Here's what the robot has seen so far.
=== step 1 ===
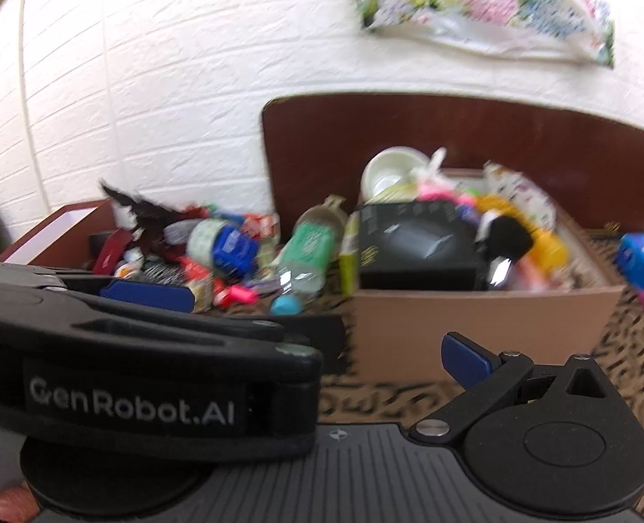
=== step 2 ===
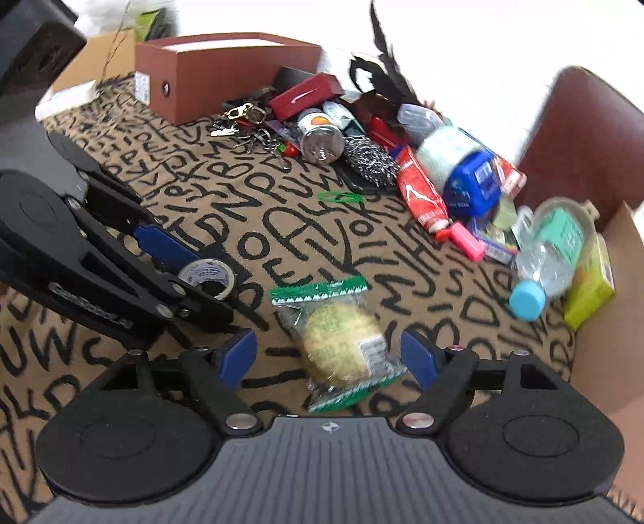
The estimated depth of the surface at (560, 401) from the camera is 0.051 metres.
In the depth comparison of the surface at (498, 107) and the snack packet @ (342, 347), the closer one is the snack packet @ (342, 347).
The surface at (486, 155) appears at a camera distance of 0.281 metres.
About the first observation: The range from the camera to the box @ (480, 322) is 0.239 metres.
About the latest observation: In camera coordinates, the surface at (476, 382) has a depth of 0.079 metres.
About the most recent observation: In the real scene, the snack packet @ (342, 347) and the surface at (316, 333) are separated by 0.017 metres, point to point.
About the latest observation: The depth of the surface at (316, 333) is 0.160 metres.
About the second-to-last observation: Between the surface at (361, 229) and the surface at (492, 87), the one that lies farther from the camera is the surface at (492, 87).
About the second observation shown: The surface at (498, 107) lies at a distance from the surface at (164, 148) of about 0.439 metres.
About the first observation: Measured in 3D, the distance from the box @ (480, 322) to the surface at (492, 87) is 0.393 metres.
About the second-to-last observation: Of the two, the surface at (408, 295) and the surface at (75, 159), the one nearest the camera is the surface at (408, 295).
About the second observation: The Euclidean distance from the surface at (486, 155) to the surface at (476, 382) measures 0.280 metres.
